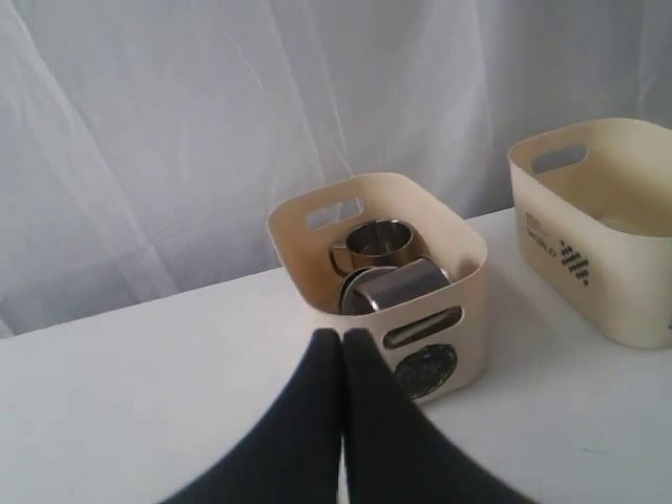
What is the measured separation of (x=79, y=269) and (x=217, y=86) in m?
0.351

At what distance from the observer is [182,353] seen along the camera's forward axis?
0.633 meters

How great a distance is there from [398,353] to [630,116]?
1.951 ft

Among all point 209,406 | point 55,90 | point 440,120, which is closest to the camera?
point 209,406

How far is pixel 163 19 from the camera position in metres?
0.622

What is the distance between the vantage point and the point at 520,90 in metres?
0.746

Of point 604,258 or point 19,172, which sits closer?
point 604,258

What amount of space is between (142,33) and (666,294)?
2.031 ft

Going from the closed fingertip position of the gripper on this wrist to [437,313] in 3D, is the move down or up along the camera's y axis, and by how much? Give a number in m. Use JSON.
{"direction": "down", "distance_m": 0.041}

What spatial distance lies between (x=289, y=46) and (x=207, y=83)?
4.57 inches

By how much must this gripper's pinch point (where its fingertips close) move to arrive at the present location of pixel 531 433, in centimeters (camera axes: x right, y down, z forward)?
(17.2, 14.7, 33.8)

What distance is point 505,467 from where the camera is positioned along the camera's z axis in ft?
1.434

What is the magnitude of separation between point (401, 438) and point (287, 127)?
67.8cm

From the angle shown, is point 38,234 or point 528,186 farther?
point 38,234

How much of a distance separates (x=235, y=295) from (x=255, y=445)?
2.207ft

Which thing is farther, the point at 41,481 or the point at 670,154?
the point at 670,154

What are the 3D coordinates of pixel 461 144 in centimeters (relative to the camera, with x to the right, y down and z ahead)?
(19.2, -12.7, 78.0)

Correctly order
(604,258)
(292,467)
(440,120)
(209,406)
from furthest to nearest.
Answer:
(440,120)
(209,406)
(604,258)
(292,467)

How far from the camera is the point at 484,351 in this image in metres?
0.510

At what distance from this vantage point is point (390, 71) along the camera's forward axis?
70.7cm

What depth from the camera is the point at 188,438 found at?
518 millimetres

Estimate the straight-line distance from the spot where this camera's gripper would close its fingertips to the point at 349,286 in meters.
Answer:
0.428

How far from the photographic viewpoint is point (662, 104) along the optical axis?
31.05 inches

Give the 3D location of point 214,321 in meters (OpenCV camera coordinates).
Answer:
(-0.157, 0.123, 0.683)

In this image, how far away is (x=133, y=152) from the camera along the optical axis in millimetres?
702

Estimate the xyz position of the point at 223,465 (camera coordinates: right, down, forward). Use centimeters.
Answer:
(-1.4, 3.0, 6.7)

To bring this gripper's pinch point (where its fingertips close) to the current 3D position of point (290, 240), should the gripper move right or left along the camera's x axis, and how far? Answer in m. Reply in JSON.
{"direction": "left", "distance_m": 0.055}
